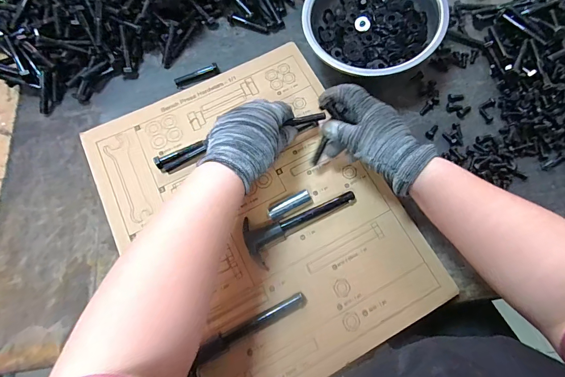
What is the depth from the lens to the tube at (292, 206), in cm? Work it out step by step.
Edge pixels: (268, 216), (309, 194)
Real size across the line of sight ≈ 5.4 cm
Size in the image = √((309 − 268)² + (216 − 194)²) = 47 px
Focal length ≈ 350 px
Depth = focal length × real size / size in the image = 350 × 5.4 / 47 = 40.2 cm
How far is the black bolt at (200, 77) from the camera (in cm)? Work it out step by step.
Edge pixels: (175, 85), (218, 67)
Real size across the line of sight ≈ 6.3 cm
Size in the image = √((218 − 175)² + (85 − 67)²) = 47 px
Depth = focal length × real size / size in the image = 350 × 6.3 / 47 = 46.9 cm
